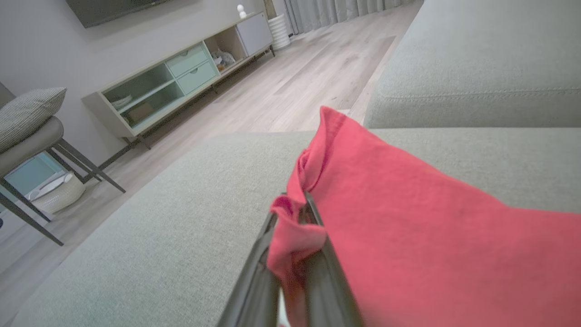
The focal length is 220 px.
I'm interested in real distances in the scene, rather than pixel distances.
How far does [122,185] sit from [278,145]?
153.9 cm

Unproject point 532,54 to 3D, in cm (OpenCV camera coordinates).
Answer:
(38.9, -20.6, 33.6)

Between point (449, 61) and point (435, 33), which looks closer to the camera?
point (449, 61)

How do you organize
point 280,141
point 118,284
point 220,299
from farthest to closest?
point 280,141
point 118,284
point 220,299

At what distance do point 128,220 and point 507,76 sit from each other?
0.638 metres

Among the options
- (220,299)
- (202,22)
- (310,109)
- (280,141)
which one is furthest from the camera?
(202,22)

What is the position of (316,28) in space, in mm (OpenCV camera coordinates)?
(375, -2251, 3247)

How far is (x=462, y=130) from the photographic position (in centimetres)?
25.2

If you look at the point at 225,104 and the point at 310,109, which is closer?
the point at 310,109

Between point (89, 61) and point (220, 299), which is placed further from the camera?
point (89, 61)

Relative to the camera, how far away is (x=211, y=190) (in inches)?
12.42

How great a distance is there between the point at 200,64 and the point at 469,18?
200.8 cm

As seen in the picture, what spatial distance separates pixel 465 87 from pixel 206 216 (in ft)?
1.488

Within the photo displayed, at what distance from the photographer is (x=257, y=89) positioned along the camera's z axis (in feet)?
6.383

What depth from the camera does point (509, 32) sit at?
401 millimetres

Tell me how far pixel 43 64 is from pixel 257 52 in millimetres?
1812

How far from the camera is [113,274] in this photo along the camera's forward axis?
0.260 metres

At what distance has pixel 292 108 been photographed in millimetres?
1392

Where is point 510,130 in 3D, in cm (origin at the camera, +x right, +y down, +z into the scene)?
(23.5, -5.5, 22.9)

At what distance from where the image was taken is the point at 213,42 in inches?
93.69

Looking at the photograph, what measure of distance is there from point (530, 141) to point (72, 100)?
7.758 feet

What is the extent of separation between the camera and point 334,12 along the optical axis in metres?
3.022

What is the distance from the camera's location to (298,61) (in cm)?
219.2
